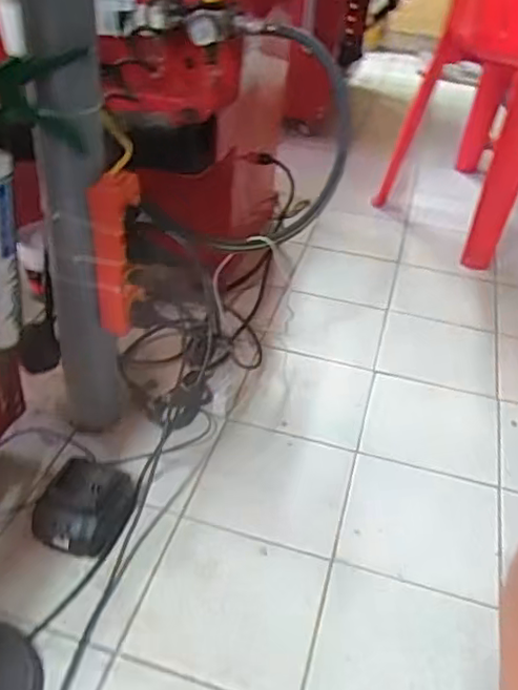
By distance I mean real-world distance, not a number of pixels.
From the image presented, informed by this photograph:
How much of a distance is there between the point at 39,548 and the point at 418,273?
93.8 centimetres

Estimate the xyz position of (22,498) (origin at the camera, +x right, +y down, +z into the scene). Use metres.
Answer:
(-0.300, 0.195, 0.799)

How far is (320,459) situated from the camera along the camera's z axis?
0.930 m

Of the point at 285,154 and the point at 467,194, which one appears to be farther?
the point at 285,154

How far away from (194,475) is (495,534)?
39.8 centimetres

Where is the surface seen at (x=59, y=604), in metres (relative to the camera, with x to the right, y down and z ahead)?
(-0.224, 0.292, 0.702)

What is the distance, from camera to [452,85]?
234.3cm

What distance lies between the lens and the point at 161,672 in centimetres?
65.5

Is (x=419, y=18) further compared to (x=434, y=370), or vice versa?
(x=419, y=18)

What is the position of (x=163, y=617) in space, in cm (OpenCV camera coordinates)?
(-10.7, 30.5, 70.6)

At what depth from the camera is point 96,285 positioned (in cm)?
76.7

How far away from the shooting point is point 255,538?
2.657 feet

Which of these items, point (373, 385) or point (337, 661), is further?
point (373, 385)

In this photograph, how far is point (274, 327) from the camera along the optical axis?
1.165 meters

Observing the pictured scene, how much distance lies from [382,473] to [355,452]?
51 millimetres

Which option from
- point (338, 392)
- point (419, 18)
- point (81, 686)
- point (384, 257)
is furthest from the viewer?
point (419, 18)

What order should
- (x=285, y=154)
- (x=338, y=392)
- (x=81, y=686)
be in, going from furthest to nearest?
(x=285, y=154)
(x=338, y=392)
(x=81, y=686)

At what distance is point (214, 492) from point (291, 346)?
34.9 centimetres

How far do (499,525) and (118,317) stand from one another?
55.9 cm

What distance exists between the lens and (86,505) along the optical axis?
74.3cm

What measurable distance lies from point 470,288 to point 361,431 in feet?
1.636

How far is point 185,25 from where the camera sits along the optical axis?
0.955m

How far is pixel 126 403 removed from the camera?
985mm
